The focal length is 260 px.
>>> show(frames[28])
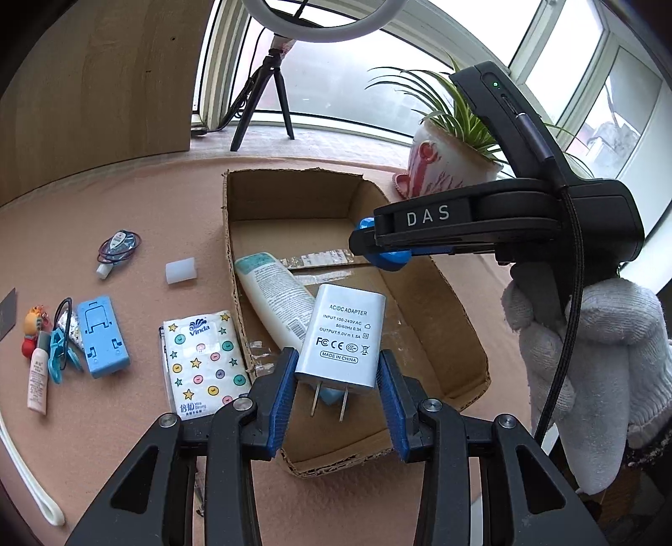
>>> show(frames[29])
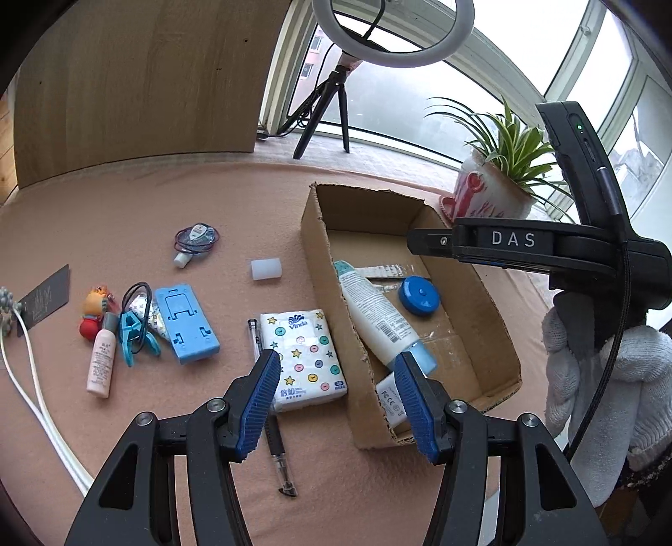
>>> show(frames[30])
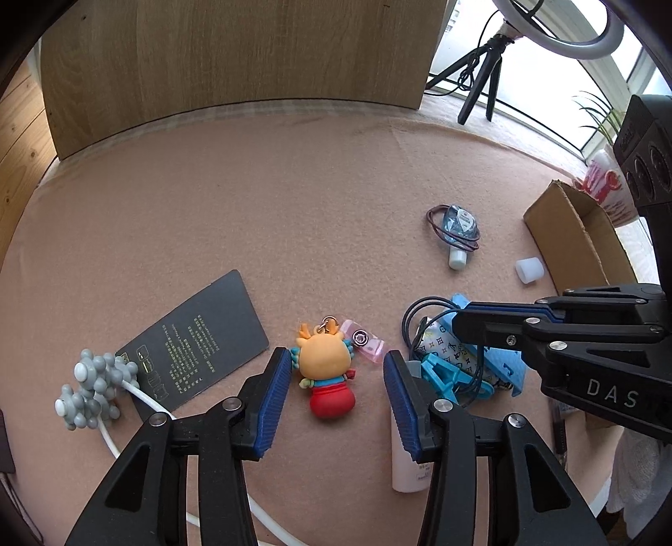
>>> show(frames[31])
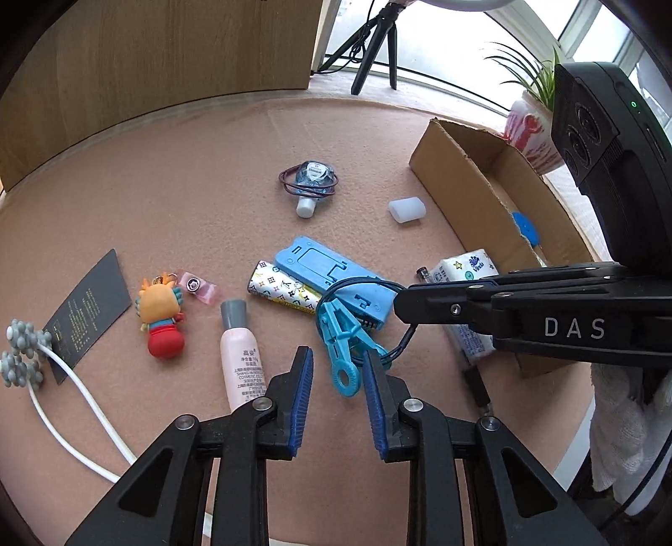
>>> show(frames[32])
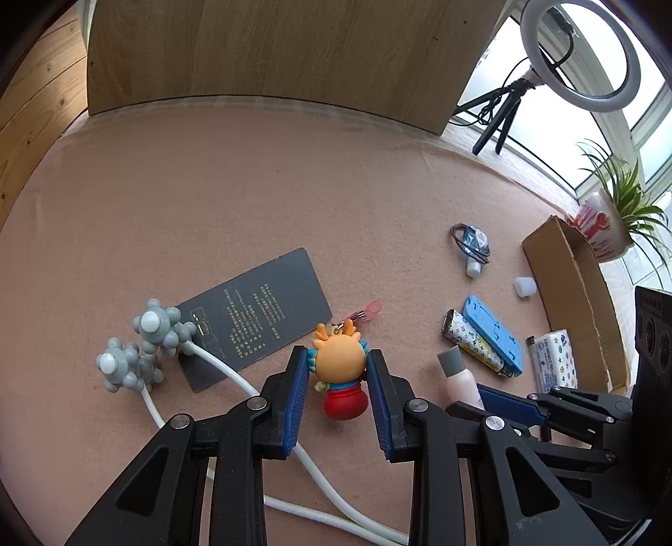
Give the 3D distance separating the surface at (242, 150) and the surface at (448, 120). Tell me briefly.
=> roughly 32.7 centimeters
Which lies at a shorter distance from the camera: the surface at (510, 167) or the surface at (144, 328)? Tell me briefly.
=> The surface at (144, 328) is closest.
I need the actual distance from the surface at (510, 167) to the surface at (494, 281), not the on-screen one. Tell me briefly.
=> Best guess: 40.3 centimeters.
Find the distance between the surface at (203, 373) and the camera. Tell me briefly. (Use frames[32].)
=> The surface at (203, 373) sits about 11.9 centimeters away.
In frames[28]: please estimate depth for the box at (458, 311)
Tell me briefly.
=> Roughly 20.3 centimeters from the viewpoint.
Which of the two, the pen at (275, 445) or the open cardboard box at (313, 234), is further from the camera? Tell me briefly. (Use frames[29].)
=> That would be the open cardboard box.
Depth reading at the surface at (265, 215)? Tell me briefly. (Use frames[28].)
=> About 27.5 centimeters from the camera.
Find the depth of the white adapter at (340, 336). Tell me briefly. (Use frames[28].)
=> I'd say 11.4 centimeters.
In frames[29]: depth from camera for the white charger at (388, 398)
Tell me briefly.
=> 17.3 centimeters from the camera.
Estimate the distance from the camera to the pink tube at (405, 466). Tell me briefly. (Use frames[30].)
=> Around 10.3 centimeters.
